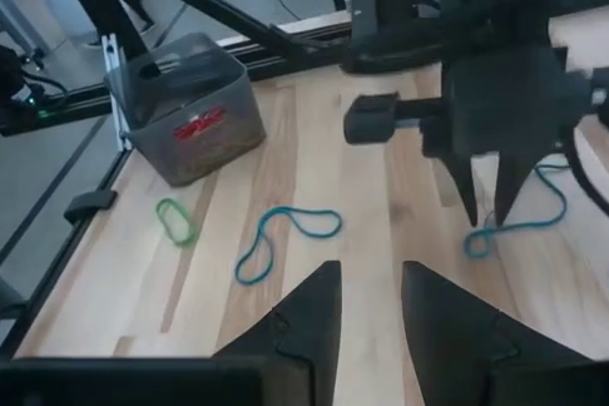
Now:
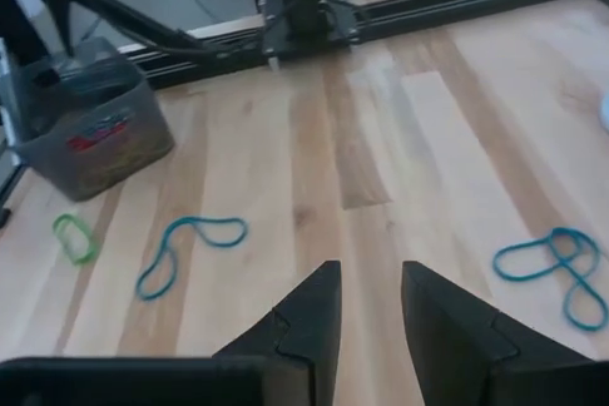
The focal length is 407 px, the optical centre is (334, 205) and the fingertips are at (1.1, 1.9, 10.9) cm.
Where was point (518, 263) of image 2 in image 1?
out of view
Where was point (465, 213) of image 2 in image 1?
[577, 219]
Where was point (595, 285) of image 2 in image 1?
out of view
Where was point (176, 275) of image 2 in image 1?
[272, 262]
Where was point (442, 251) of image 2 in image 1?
[551, 255]
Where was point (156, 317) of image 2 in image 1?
[255, 301]
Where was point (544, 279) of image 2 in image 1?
out of view
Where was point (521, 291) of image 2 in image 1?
out of view
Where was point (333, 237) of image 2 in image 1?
[432, 234]
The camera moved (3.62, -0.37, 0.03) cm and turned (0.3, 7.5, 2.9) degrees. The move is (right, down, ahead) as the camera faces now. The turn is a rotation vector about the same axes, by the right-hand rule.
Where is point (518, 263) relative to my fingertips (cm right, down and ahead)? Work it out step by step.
Same point in image 1: out of view, so can't triangulate
Depth by eye ≈ 27.9 cm
Right of the camera = (x - centre x) × depth / focal length = (518 - 334) × 27.9 / 407 = 12.6 cm
Down from the camera = (y - centre y) × depth / focal length = (263 - 205) × 27.9 / 407 = 4.0 cm
From the fingertips = (right, down, depth) - fingertips = (12.6, 4.0, 27.9) - (1.1, 1.9, 10.9) = (11.5, 2.1, 17.0) cm
Between the fingers? no
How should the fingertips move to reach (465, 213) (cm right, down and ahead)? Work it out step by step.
Same point in image 1: (577, 219)
Lens distortion: small
Without the rotation = (577, 219) rotated by (-0.3, -7.5, -2.9) degrees = (510, 210)
Shift in x = 510 - 465 = 45 px
Pixels from centre = 510 - 334 = 176 px
Depth = (focal length × move right - pixels from centre × move ahead) / shift = (407 × 3.62 - 176 × 0.03) / 45 = (1473.34 - 5.28) / 45 = 1468.06 / 45 = 32.6 cm
Right of the camera = (x - centre x) × depth / focal length = (465 - 334) × 32.6 / 407 = 10.5 cm
Down from the camera = (y - centre y) × depth / focal length = (213 - 205) × 32.6 / 407 = 0.6 cm
From the fingertips = (right, down, depth) - fingertips = (10.5, 0.6, 32.6) - (1.1, 1.9, 10.9) = (9.4, -1.3, 21.7) cm
Between the fingers? no
